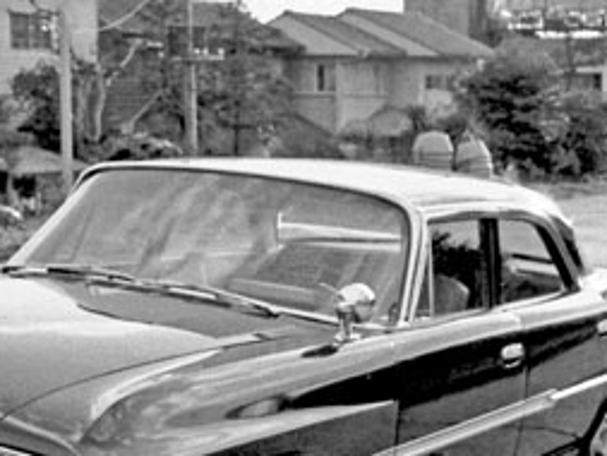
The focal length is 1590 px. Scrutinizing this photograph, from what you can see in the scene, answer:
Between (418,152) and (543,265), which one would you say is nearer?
(543,265)

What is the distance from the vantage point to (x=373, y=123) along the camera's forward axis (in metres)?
60.2

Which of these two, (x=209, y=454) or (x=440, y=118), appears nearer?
(x=209, y=454)

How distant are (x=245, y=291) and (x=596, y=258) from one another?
13.1 m

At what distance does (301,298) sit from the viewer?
504 cm

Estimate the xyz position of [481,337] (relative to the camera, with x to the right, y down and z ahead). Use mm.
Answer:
(596, 369, 5422)

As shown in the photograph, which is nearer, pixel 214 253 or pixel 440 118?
pixel 214 253

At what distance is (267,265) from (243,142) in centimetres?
3908

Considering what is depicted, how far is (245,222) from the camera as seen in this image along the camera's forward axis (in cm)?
529

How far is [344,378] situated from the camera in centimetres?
465

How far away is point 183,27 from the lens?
39.6 metres

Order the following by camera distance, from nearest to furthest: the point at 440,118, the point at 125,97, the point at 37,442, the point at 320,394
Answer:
the point at 37,442, the point at 320,394, the point at 440,118, the point at 125,97

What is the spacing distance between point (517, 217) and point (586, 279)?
65 cm

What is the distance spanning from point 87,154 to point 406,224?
3169 cm

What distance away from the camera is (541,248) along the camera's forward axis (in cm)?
634

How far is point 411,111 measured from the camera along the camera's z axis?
41255 mm

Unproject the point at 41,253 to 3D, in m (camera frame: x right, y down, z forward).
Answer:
(-0.93, 0.09, 5.58)

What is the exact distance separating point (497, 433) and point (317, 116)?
5487 cm

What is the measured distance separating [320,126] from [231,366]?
55.7 m

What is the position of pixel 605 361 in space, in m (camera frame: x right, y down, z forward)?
(1.20, 0.53, 6.45)

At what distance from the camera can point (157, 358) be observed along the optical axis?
428cm

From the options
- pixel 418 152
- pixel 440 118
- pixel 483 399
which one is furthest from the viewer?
pixel 440 118

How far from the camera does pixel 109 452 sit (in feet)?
12.4
